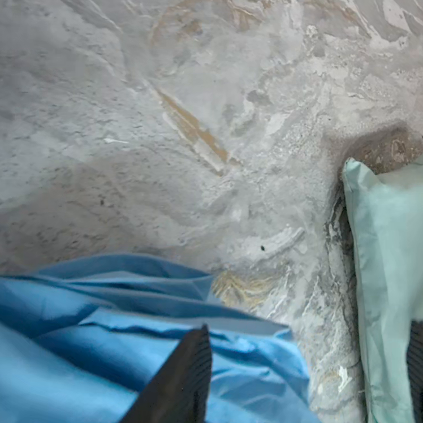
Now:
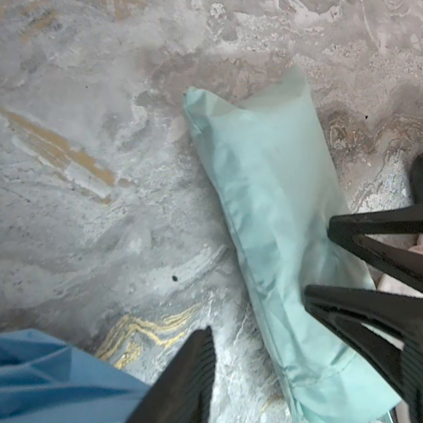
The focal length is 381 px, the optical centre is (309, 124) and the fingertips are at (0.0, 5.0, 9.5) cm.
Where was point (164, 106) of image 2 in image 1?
[266, 104]
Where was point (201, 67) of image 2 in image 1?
[296, 76]
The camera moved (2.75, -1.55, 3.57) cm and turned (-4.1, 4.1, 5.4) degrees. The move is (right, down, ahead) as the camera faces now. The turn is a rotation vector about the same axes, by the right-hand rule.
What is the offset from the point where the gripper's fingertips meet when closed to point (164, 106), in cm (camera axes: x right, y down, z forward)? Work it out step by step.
Same point in image 1: (266, 104)
Lens distortion: small
Corrected for the turn = (266, 104) rotated by (4.1, -4.1, -5.4) degrees = (235, 82)
Parallax in x = 235 - 164 = 71 px
Pixels from centre = 235 - 309 = -74 px
Depth = (focal length · move right - pixels from centre · move ahead) / parallax = (381 · 2.75 - (-74) · 3.57) / 71 = (1047.75 - (-264.18)) / 71 = 1311.93 / 71 = 18.5 cm
Right of the camera = (x - centre x) · depth / focal length = (164 - 309) · 18.5 / 381 = -7.0 cm
Down from the camera = (y - centre y) · depth / focal length = (106 - 124) · 18.5 / 381 = -0.9 cm
Offset = (right, down, depth) - fingertips = (-7.0, -0.9, 18.5) - (0.0, 5.0, 9.5) = (-7.0, -5.9, 9.0) cm
Is that point where the fingertips would close? no
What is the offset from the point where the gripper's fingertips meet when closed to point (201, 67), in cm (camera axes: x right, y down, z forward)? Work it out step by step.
Same point in image 1: (296, 76)
Lens distortion: small
Corrected for the turn = (296, 76) rotated by (4.1, -4.1, -5.4) degrees = (262, 50)
Parallax in x = 262 - 201 = 61 px
Pixels from centre = 262 - 309 = -47 px
Depth = (focal length · move right - pixels from centre · move ahead) / parallax = (381 · 2.75 - (-47) · 3.57) / 61 = (1047.75 - (-167.79)) / 61 = 1215.54 / 61 = 19.9 cm
Right of the camera ≈ -5.7 cm
Down from the camera ≈ -2.8 cm
Offset = (right, down, depth) - fingertips = (-5.7, -2.8, 19.9) - (0.0, 5.0, 9.5) = (-5.7, -7.8, 10.4) cm
Is that point where the fingertips would close? no
